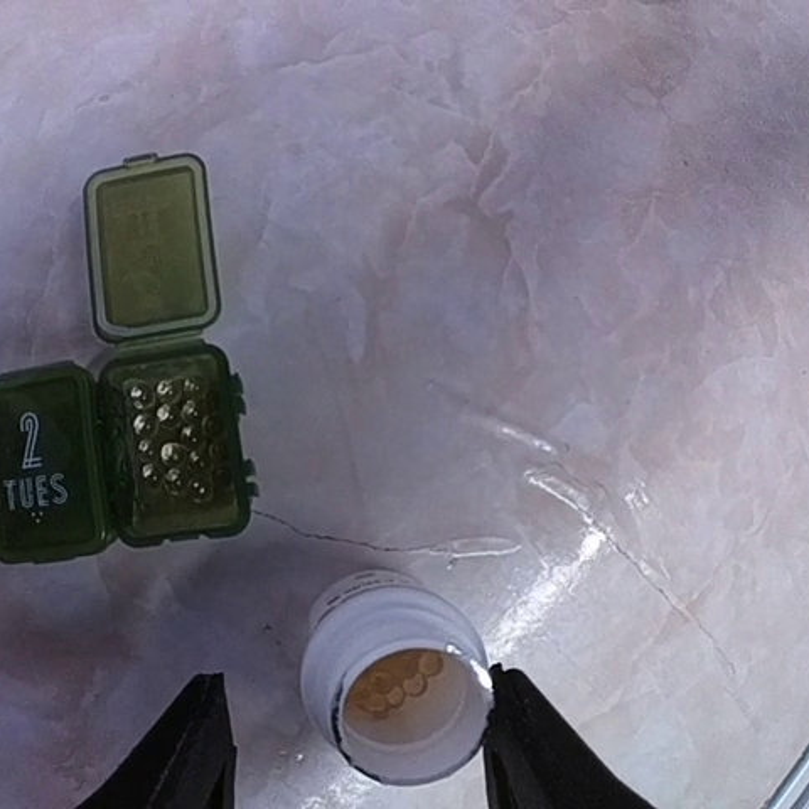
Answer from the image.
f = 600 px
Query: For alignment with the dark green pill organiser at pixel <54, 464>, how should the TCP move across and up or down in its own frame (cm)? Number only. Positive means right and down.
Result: [-6.2, -2.7]
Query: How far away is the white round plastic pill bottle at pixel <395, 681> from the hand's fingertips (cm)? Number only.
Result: 1.3
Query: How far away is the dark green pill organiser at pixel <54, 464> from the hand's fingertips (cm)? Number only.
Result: 7.5
